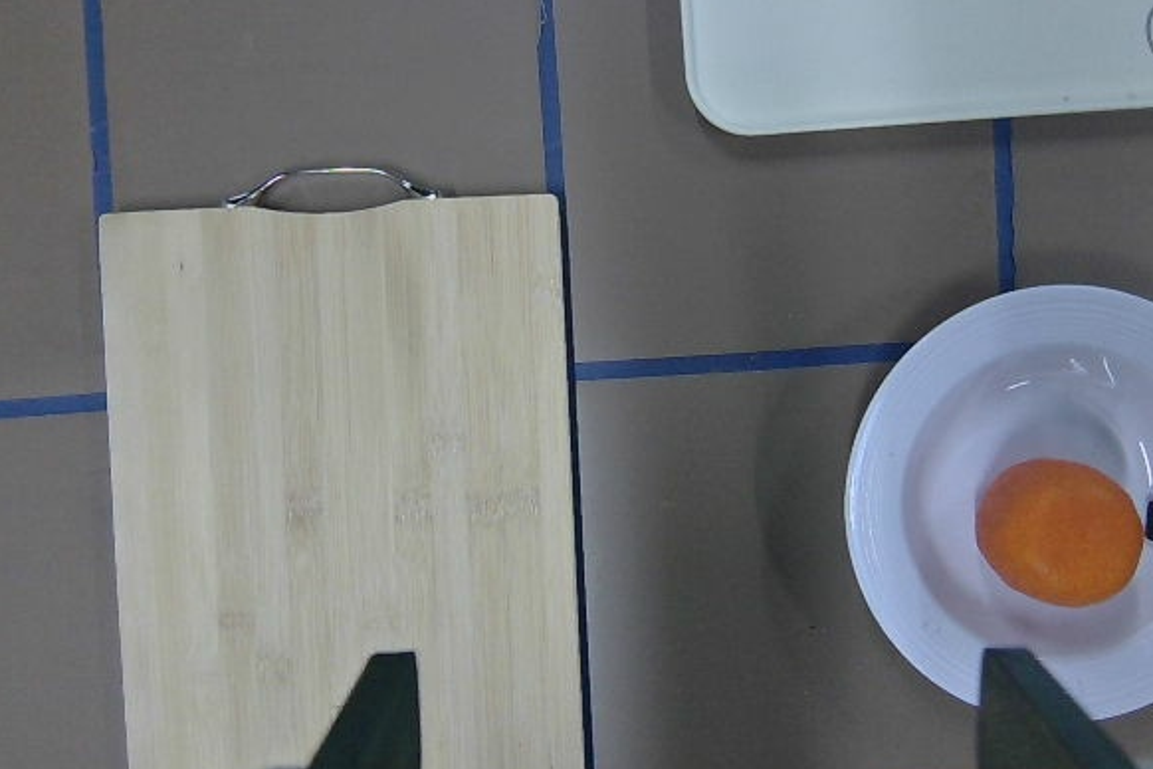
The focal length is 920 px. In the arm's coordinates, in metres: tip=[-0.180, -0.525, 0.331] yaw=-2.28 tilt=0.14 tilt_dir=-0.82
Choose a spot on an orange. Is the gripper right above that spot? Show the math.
Orange: at (1056, 524)
Spot straight below the gripper: (639, 466)
Gap right in the image ≈ 0.193 m
Gap up in the image ≈ -0.023 m
Image right, in the arm's axes = (cos(yaw), sin(yaw)) = (cos(-2.28), sin(-2.28)) = (-0.651, -0.759)
Image up, in the arm's axes = (-sin(yaw), cos(yaw)) = (0.759, -0.651)
Move = gap right × image right + gap up × image up = 0.193 × (-0.651, -0.759) + (-0.023) × (0.759, -0.651) = (-0.143, -0.132) m
New position = tip + move = (-0.180, -0.525) + (-0.143, -0.132) = (-0.323, -0.657) m
Distance to move = √((-0.143)² + (-0.132)²) = 0.195 m
Lined up (within 0.02 m)? 0.195 ≥ 0.02, so no
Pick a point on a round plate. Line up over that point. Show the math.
Round plate: at (1074, 371)
Spot straight below the gripper: (639, 466)
Gap right in the image ≈ 0.226 m
Gap up in the image ≈ 0.047 m
Image right, in the arm's axes = (cos(yaw), sin(yaw)) = (cos(-2.28), sin(-2.28)) = (-0.651, -0.759)
Image up, in the arm's axes = (-sin(yaw), cos(yaw)) = (0.759, -0.651)
Move = gap right × image right + gap up × image up = 0.226 × (-0.651, -0.759) + 0.047 × (0.759, -0.651) = (-0.111, -0.202) m
New position = tip + move = (-0.180, -0.525) + (-0.111, -0.202) = (-0.291, -0.727) m
Distance to move = √((-0.111)² + (-0.202)²) = 0.230 m
Lined up before moving (within 0.02 m)? 0.230 ≥ 0.02, so no
